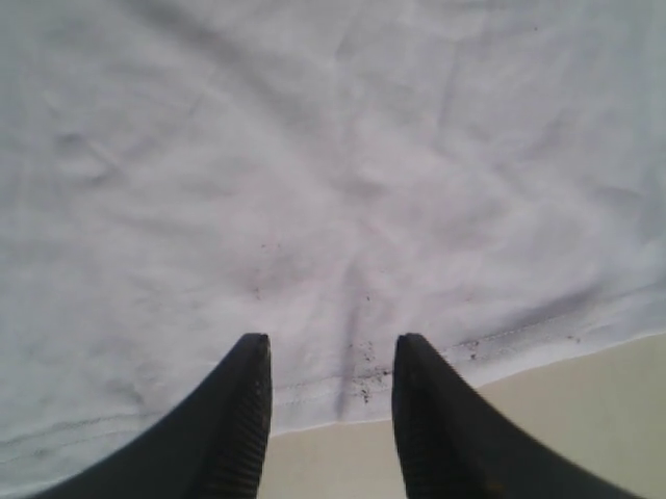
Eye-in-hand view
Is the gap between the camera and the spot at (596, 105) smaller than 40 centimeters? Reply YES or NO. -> YES
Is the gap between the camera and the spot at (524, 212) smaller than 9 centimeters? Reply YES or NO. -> NO
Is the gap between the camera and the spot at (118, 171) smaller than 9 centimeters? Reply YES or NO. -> NO
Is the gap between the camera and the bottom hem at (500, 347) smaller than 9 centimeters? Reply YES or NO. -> NO
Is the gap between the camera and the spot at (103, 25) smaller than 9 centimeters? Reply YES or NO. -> NO
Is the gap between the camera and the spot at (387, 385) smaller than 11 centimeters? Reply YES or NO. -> NO
